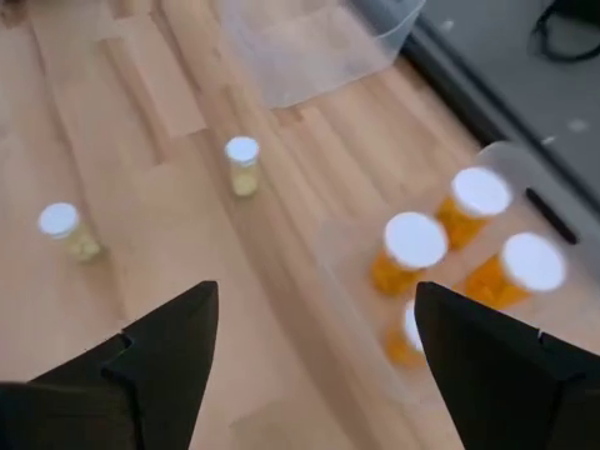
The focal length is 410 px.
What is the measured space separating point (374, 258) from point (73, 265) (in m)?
0.262

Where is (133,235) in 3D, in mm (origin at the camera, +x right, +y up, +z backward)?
(-149, -10, -356)

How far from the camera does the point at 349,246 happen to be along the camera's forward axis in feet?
1.215

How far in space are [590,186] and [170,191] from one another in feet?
5.603

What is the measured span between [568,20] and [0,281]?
254.2 cm

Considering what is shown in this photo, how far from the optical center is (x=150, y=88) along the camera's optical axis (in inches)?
17.47

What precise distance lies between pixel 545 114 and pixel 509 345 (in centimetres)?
200.2

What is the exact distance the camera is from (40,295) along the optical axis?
12.72 inches

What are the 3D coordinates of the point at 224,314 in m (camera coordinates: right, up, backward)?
(-0.062, -0.073, -0.331)

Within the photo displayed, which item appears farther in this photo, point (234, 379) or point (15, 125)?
point (15, 125)

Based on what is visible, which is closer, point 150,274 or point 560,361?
point 560,361

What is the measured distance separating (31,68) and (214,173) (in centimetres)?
25.8

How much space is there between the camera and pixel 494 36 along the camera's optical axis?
1.970 m

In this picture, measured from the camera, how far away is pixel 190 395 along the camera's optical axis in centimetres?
8.3

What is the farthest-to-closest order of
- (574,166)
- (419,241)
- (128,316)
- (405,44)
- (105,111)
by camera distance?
(574,166), (405,44), (105,111), (128,316), (419,241)

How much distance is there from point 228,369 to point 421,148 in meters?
0.294

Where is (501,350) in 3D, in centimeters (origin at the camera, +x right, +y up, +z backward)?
(3.6, -2.2, -7.3)

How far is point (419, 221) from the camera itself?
0.301 metres

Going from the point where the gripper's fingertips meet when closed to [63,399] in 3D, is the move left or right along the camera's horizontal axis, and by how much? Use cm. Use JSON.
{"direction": "left", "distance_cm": 3.1}

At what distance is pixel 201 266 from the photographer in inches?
13.69

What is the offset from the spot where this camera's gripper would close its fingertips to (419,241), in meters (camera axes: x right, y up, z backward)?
(0.079, 0.008, -0.183)

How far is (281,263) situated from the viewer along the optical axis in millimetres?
357

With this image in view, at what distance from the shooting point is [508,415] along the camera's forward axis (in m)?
0.072

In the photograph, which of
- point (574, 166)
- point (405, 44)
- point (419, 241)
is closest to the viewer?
point (419, 241)

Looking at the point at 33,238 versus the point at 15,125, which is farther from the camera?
the point at 15,125

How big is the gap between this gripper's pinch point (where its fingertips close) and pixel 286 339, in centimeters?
22.9

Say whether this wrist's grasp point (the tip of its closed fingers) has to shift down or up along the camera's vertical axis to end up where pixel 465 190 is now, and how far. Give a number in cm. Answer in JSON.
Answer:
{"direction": "up", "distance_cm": 4.6}
